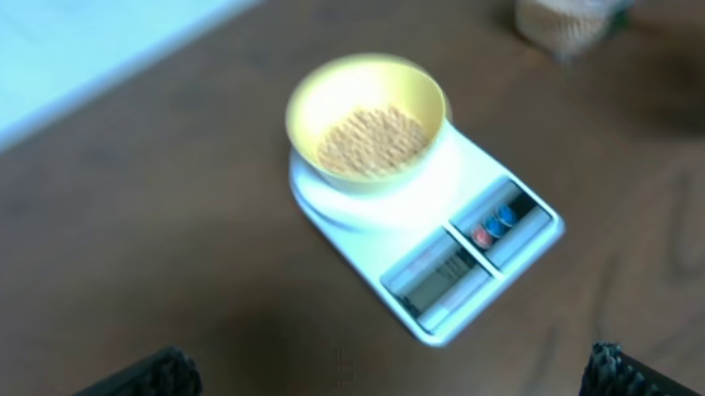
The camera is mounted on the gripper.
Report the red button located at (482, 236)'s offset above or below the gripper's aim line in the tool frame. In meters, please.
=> down by 0.075 m
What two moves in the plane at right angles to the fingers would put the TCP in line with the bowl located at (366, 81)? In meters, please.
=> left by 0.023 m, up by 0.031 m
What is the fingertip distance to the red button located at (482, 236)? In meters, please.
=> 0.240 m
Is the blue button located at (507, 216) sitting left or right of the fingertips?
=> right
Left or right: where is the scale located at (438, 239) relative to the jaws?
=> right
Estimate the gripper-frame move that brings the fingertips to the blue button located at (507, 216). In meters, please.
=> right by 0.091 m, down by 0.064 m, forward by 0.231 m
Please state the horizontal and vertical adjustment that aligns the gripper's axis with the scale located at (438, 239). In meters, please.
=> right by 0.035 m, down by 0.076 m
